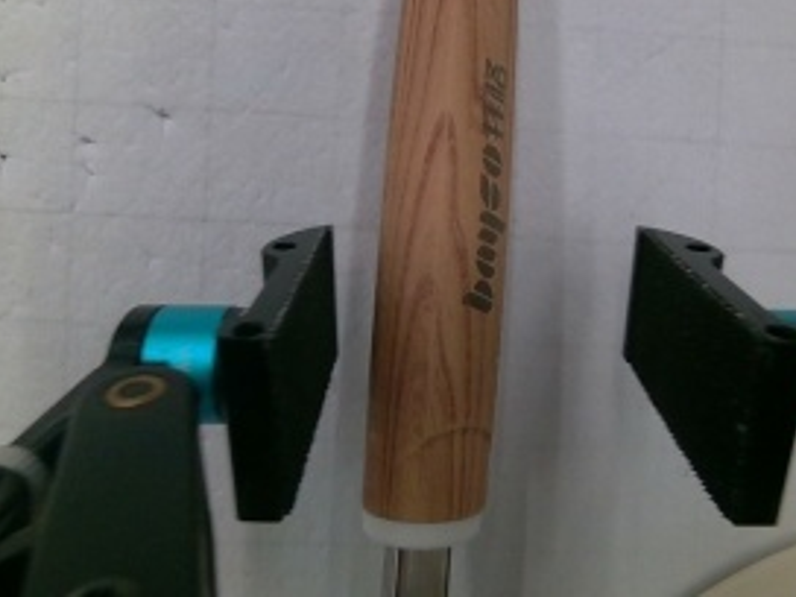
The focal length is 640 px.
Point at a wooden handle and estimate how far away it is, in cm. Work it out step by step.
Position in the image: (449, 141)
Opposite edges: (385, 204), (507, 212)
Size in pixels = √((507 − 385)² + (212 − 204)²) = 122 px
True size ≈ 1.9 cm
Depth = focal length × true size ÷ size in pixels = 640 × 1.9 ÷ 122 = 10.0 cm
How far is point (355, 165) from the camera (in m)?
0.117
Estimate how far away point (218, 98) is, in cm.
11.5
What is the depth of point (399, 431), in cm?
9.3
